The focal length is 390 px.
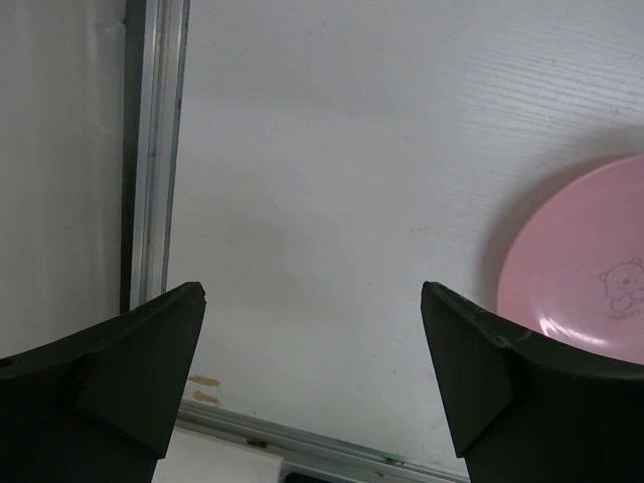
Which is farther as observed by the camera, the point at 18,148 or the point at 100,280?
the point at 100,280

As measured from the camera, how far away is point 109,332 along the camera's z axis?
0.094 meters

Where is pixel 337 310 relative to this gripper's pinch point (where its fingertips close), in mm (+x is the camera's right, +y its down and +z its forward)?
(17, 37, 184)

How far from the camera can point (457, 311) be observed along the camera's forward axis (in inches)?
4.29

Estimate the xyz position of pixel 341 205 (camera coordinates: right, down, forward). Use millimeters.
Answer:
(13, -33, 310)

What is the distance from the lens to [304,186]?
311mm

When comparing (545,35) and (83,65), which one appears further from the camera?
(83,65)

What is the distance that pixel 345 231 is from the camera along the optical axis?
0.315 m

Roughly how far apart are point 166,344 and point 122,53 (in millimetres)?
331

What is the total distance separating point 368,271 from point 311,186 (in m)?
0.082

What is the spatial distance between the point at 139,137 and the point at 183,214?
9.0cm

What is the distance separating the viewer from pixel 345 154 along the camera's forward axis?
0.300 metres

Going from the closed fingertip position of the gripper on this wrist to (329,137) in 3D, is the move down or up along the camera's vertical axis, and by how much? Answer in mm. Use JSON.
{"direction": "up", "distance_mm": 99}

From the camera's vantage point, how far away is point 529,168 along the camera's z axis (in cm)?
28.3

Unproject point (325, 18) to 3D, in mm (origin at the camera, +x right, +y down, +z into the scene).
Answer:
(0, -163, 278)

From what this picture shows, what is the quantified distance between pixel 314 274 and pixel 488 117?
0.581 feet

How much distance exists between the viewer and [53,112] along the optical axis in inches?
11.60

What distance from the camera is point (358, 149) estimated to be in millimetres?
298

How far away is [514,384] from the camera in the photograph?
75mm

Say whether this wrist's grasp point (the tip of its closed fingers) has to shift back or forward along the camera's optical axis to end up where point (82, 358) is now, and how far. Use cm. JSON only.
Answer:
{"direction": "back", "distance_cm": 7.2}

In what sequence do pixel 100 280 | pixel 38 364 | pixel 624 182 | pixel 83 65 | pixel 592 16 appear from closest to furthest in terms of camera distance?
pixel 38 364
pixel 592 16
pixel 624 182
pixel 83 65
pixel 100 280

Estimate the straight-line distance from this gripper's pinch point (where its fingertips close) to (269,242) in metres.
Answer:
0.183

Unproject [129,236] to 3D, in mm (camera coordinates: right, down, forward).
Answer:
(-196, -10, 392)

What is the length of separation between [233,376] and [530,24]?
36.5cm

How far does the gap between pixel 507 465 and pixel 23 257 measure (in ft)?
1.113

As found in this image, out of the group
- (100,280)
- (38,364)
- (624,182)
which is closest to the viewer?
(38,364)
